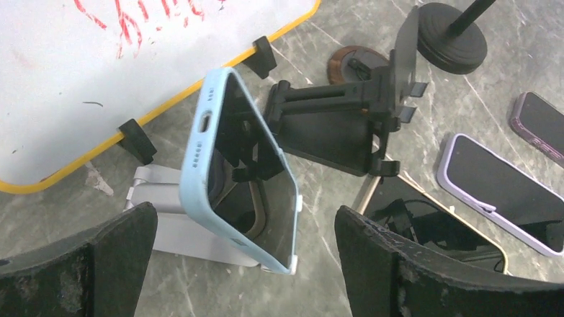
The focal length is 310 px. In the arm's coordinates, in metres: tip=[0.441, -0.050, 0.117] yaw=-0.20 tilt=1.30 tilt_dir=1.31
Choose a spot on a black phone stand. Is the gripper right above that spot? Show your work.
Black phone stand: at (327, 120)
Spot straight below the gripper: (244, 212)
Gap right in the image ≈ 0.101 m
Gap up in the image ≈ 0.135 m
Image right, in the arm's axes = (cos(yaw), sin(yaw)) = (cos(-0.20), sin(-0.20)) = (0.980, -0.199)
Image up, in the arm's axes = (-sin(yaw), cos(yaw)) = (0.199, 0.980)
Move = gap right × image right + gap up × image up = 0.101 × (0.980, -0.199) + 0.135 × (0.199, 0.980) = (0.126, 0.112) m
Target = tip + move = (0.441, -0.050) + (0.126, 0.112) = (0.567, 0.062) m
Distance to move = √(0.126² + 0.112²) = 0.169 m
Lined up (within 0.02 m)? 0.169 ≥ 0.02, so no
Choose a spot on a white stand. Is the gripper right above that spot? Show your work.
White stand: at (183, 238)
Spot straight below the gripper: (244, 212)
Gap right in the image ≈ -0.029 m
Gap up in the image ≈ 0.007 m (measured in the arm's xy plane; from this camera angle, the point appears below the landing spot)
Image right, in the arm's axes = (cos(yaw), sin(yaw)) = (cos(-0.20), sin(-0.20)) = (0.980, -0.199)
Image up, in the arm's axes = (-sin(yaw), cos(yaw)) = (0.199, 0.980)
Move = gap right × image right + gap up × image up = -0.029 × (0.980, -0.199) + 0.007 × (0.199, 0.980) = (-0.027, 0.013) m
Target = tip + move = (0.441, -0.050) + (-0.027, 0.013) = (0.414, -0.037) m
Distance to move = √((-0.027)² + 0.013²) = 0.030 m
Lined up (within 0.02 m)? 0.030 ≥ 0.02, so no
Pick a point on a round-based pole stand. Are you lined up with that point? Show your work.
Round-based pole stand: at (452, 45)
Spot straight below the gripper: (244, 212)
Gap right in the image ≈ 0.282 m
Gap up in the image ≈ 0.273 m
Image right, in the arm's axes = (cos(yaw), sin(yaw)) = (cos(-0.20), sin(-0.20)) = (0.980, -0.199)
Image up, in the arm's axes = (-sin(yaw), cos(yaw)) = (0.199, 0.980)
Move = gap right × image right + gap up × image up = 0.282 × (0.980, -0.199) + 0.273 × (0.199, 0.980) = (0.331, 0.211) m
Target = tip + move = (0.441, -0.050) + (0.331, 0.211) = (0.772, 0.161) m
Distance to move = √(0.331² + 0.211²) = 0.393 m
Lined up (within 0.02 m)? 0.393 ≥ 0.02, so no
